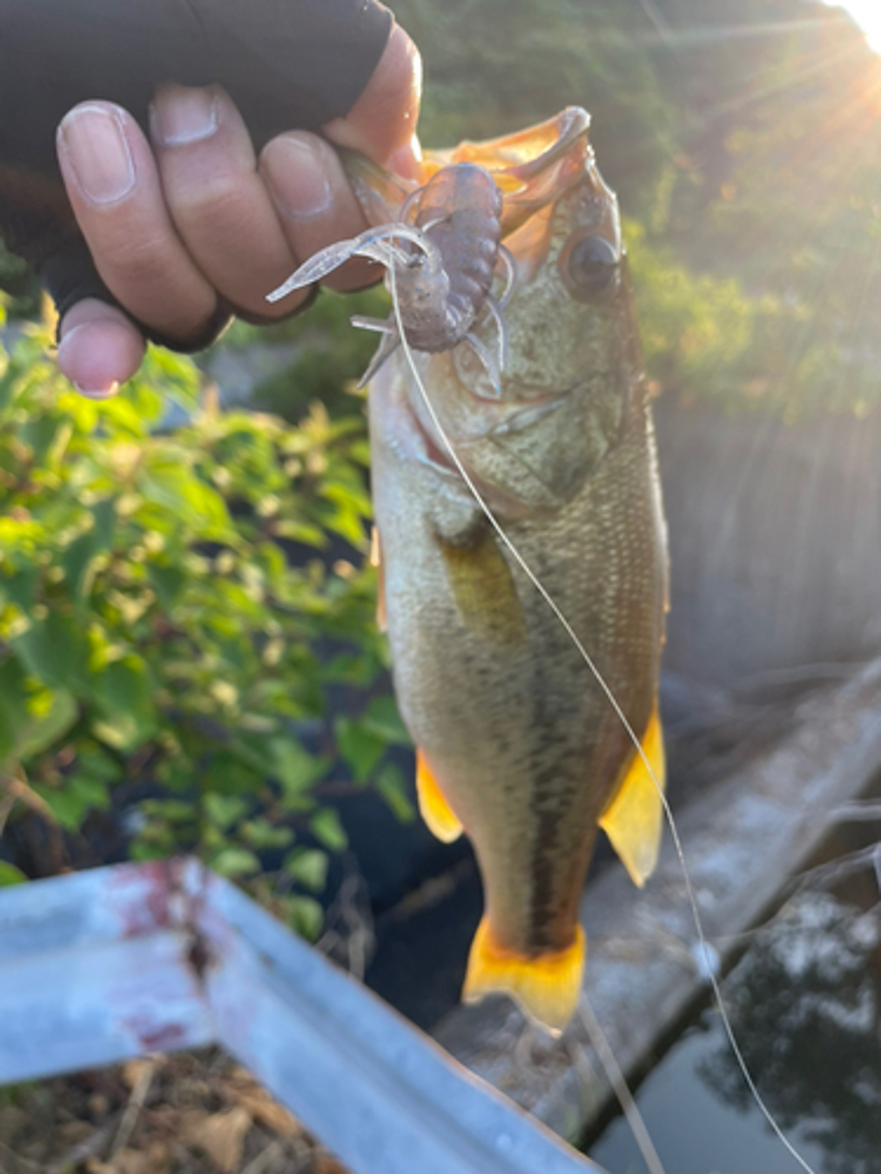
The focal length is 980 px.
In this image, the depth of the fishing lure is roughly 25 centimetres.
